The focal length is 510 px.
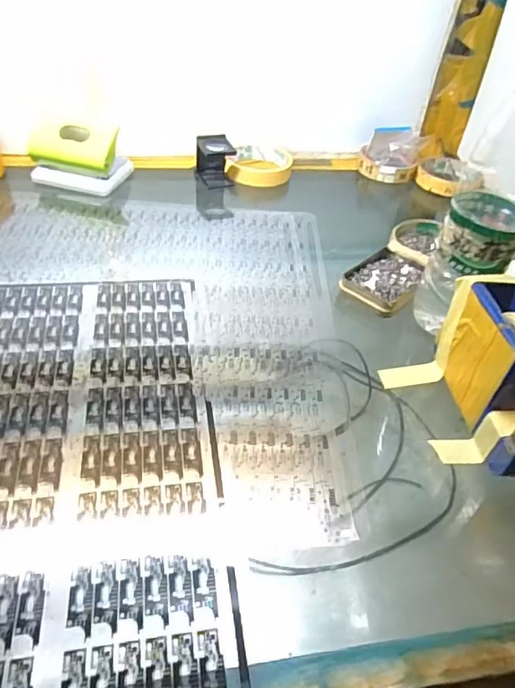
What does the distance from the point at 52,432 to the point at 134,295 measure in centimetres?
16.1

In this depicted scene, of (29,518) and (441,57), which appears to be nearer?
(29,518)

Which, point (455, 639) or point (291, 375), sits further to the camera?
point (291, 375)

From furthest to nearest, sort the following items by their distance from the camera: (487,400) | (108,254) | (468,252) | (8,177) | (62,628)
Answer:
(8,177), (108,254), (468,252), (487,400), (62,628)

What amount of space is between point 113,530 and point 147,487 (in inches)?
1.28

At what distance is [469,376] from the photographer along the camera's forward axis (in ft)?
1.234

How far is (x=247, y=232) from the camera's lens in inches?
22.35

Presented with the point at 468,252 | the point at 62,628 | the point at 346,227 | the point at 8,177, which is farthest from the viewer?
the point at 346,227

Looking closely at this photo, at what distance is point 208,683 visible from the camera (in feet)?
0.801

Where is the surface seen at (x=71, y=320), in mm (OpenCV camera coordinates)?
(-157, -20, 431)

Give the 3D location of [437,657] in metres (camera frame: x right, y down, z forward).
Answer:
(0.095, 0.165, 0.269)

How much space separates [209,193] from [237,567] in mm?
532

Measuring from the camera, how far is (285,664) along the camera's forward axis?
255 millimetres

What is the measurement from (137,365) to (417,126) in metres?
0.587

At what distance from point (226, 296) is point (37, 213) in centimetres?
25.2

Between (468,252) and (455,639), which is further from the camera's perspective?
(468,252)

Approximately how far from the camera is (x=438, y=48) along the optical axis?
0.687 metres

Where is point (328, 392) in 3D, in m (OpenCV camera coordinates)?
(0.083, 0.057, 0.596)

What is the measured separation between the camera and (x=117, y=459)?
33.1cm

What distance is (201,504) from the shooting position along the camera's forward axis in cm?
31.3

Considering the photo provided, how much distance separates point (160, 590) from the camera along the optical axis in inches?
10.73

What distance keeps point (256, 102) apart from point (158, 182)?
0.224 m

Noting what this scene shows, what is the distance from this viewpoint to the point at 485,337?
0.357 meters
